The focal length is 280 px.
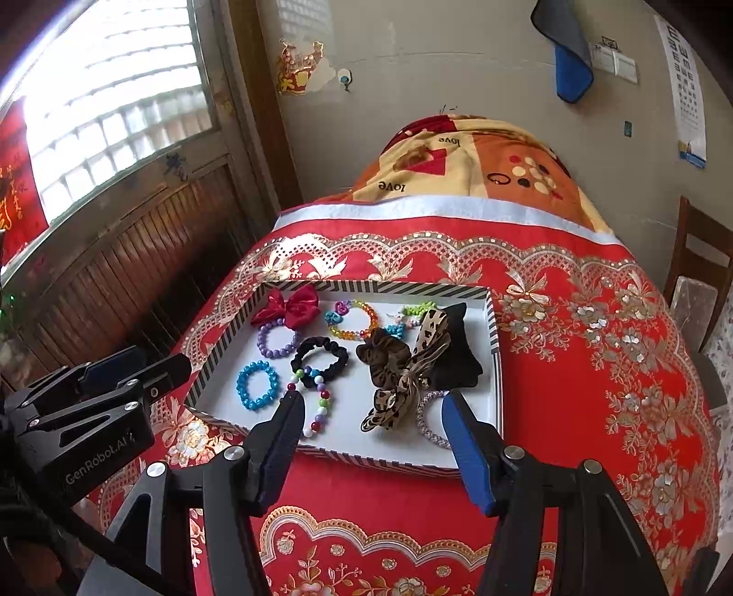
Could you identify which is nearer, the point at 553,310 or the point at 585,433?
the point at 585,433

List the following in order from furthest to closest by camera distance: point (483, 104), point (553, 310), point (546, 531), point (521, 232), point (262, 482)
1. point (483, 104)
2. point (521, 232)
3. point (553, 310)
4. point (546, 531)
5. point (262, 482)

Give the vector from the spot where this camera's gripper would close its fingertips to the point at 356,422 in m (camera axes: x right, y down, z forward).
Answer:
(-0.013, 0.058, 0.139)

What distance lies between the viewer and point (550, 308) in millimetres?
337

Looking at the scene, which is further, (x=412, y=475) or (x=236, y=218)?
(x=236, y=218)

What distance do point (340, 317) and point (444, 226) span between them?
8.98 inches

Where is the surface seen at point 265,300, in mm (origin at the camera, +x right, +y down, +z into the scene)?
(-158, -37, 409)

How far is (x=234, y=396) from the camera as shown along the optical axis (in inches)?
12.09

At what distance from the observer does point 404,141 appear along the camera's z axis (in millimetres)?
589

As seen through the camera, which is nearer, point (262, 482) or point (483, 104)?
point (262, 482)

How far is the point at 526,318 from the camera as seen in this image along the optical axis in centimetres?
33.3

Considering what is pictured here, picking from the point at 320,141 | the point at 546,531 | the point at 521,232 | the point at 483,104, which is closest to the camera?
the point at 546,531

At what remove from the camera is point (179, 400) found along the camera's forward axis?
316 mm

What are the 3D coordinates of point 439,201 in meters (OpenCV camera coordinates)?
(0.123, -0.216, 0.451)

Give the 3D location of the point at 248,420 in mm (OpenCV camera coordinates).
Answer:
(-135, 106, 283)

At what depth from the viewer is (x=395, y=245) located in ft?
1.452

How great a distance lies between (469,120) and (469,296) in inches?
20.74

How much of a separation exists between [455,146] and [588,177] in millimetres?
410

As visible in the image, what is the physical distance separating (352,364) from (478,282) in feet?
0.726

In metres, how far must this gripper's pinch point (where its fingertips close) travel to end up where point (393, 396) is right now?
0.110

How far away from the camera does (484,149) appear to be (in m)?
0.530

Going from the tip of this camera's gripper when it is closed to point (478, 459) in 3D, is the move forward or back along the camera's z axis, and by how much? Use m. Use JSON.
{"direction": "back", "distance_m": 0.057}

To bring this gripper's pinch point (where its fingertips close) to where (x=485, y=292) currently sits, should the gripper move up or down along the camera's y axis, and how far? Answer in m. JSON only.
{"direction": "up", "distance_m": 0.078}

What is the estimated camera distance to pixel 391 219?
0.475m

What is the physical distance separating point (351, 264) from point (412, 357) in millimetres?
227

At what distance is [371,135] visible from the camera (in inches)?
25.91

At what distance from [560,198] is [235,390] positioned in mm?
650
